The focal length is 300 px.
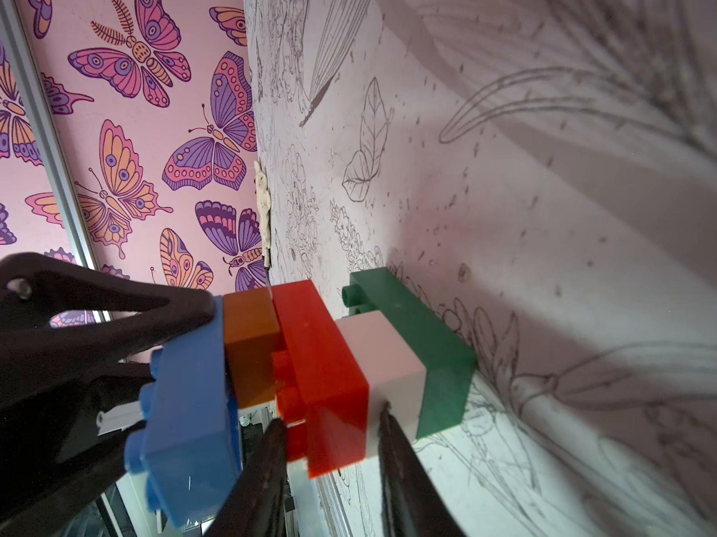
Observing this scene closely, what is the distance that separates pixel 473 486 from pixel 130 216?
0.774 m

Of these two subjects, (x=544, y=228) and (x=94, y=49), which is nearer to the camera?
(x=544, y=228)

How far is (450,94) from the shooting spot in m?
0.097

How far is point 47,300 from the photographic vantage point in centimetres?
10.6

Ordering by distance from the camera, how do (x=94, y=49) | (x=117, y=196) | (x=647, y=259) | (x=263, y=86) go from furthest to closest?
(x=117, y=196) → (x=94, y=49) → (x=263, y=86) → (x=647, y=259)

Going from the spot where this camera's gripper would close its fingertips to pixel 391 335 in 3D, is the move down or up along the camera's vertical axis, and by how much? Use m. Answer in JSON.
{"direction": "up", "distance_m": 0.027}

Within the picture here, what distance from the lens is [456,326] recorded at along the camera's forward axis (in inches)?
4.33

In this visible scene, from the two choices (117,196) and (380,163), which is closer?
(380,163)

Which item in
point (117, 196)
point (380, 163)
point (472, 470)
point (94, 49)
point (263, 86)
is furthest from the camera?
point (117, 196)

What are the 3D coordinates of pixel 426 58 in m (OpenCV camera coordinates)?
(0.023, -0.067, 0.104)

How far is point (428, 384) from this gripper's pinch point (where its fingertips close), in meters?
0.033

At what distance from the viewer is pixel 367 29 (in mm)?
137

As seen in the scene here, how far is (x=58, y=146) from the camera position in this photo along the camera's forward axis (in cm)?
52.5

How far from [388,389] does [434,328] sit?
0.030 m

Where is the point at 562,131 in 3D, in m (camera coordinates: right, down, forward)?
(0.044, -0.028, 0.069)

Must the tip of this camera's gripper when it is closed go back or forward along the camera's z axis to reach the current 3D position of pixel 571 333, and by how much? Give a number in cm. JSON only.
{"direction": "back", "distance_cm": 2.2}

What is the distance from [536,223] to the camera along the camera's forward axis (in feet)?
0.254

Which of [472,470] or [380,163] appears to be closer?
[472,470]

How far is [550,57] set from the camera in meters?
0.069

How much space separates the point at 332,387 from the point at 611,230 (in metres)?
0.073

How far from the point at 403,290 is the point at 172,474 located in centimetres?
9.8

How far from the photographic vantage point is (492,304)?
0.094 m

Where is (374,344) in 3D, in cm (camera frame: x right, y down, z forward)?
(0.5, 2.4, 10.4)

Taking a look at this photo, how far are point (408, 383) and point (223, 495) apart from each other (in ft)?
0.198

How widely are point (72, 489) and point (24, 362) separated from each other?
48mm

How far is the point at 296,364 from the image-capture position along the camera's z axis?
94 millimetres

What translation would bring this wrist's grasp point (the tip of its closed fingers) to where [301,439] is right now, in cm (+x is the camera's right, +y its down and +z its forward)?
(-0.9, -0.2, -0.7)
